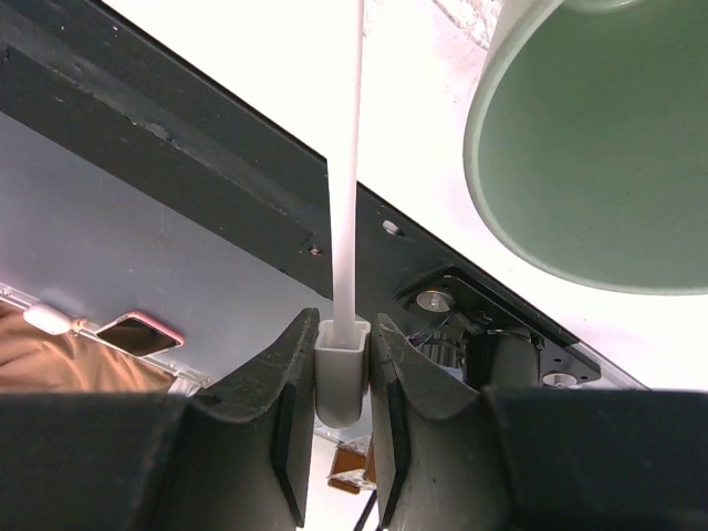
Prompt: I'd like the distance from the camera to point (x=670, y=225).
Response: It's 11 cm away.

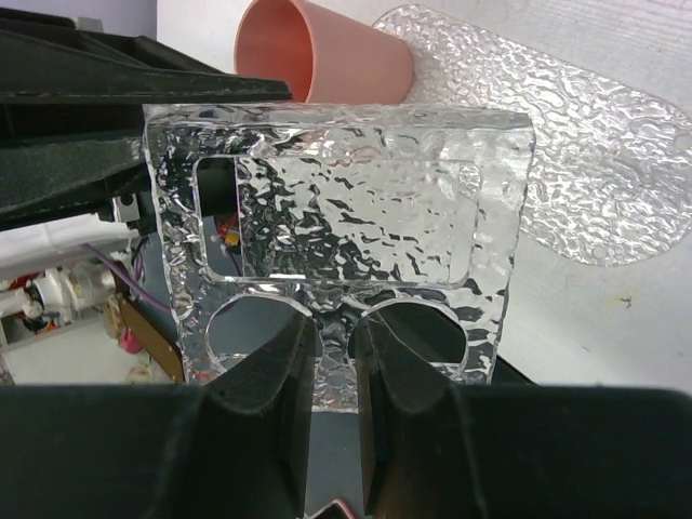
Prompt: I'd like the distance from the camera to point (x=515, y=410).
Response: It's 3 cm away.

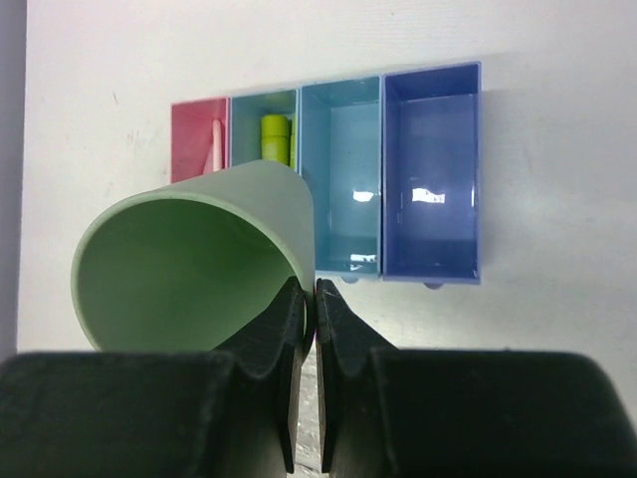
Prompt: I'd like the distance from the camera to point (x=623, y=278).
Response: It's 32 cm away.

